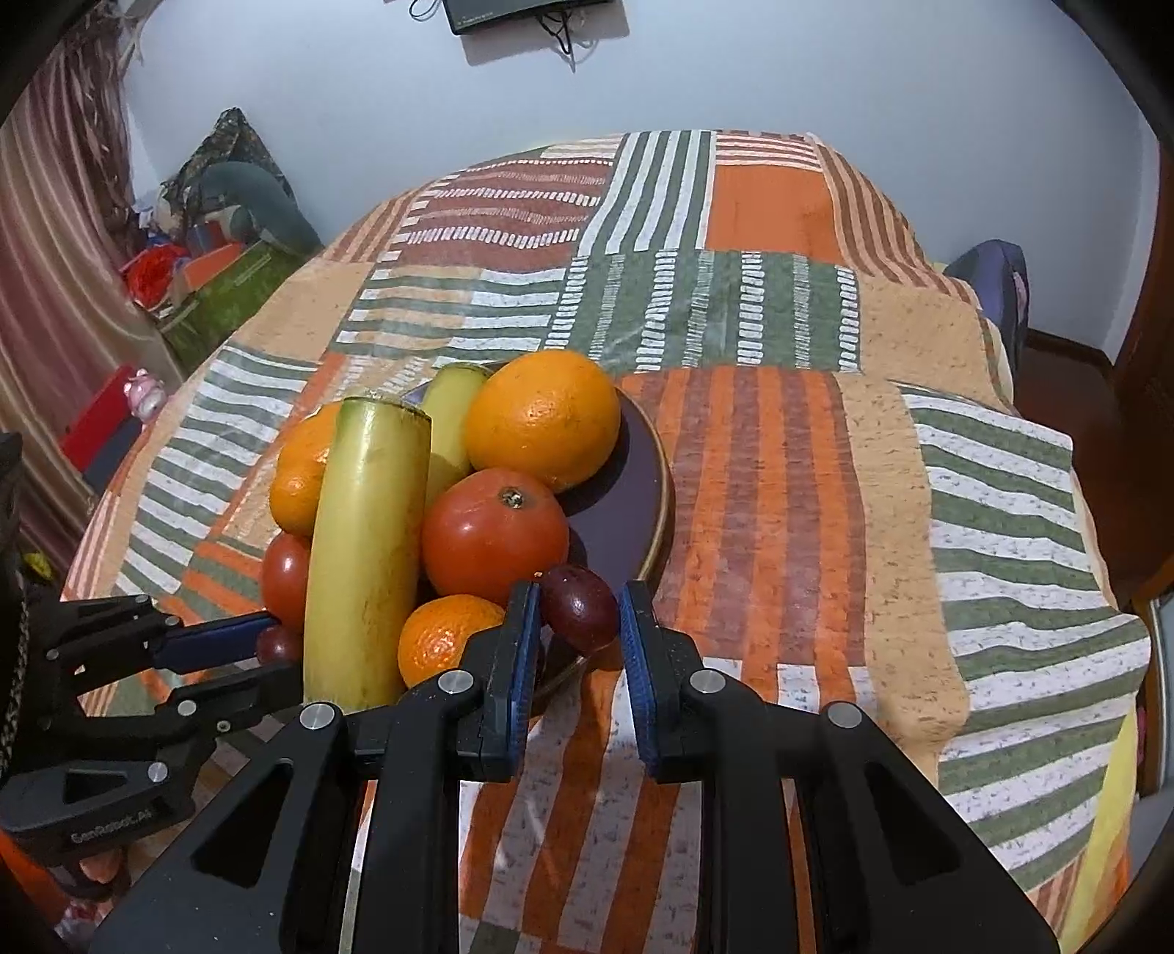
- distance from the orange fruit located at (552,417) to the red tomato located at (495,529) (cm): 4.9
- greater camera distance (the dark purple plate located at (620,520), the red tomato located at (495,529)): dark purple plate
